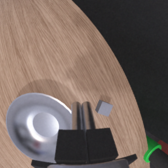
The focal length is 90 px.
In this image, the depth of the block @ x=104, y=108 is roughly 20.2 cm.
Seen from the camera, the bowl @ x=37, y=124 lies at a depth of 21.0 cm.
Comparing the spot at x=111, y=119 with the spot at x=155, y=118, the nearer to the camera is the spot at x=111, y=119.
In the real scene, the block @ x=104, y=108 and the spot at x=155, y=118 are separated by 61.1 cm, point to point.
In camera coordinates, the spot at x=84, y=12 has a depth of 67.5 cm.
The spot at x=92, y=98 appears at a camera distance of 22.9 cm.
